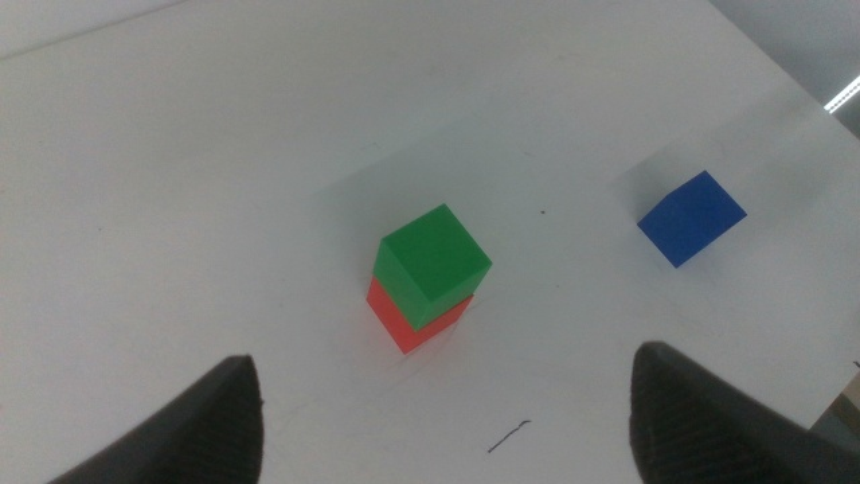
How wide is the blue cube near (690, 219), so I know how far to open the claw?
Around 7.2 cm.
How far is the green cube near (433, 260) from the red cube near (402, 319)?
Around 6.8 cm.
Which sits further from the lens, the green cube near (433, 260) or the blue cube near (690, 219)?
The blue cube.
